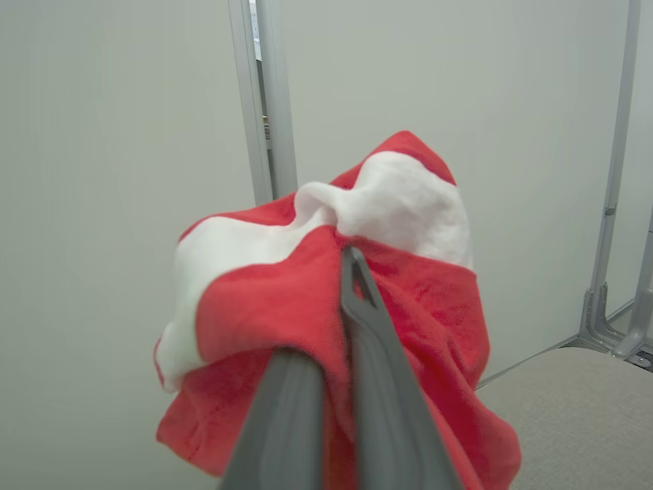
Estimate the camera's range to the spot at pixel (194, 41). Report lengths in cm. roughly 38.2 centimeters
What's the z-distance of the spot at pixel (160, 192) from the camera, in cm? roughly 40.9 centimeters
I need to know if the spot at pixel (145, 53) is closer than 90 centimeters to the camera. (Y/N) Y
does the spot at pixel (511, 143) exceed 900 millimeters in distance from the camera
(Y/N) N
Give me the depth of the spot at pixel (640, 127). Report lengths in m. roughly 0.750 meters
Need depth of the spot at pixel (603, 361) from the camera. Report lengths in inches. roughly 21.2 inches
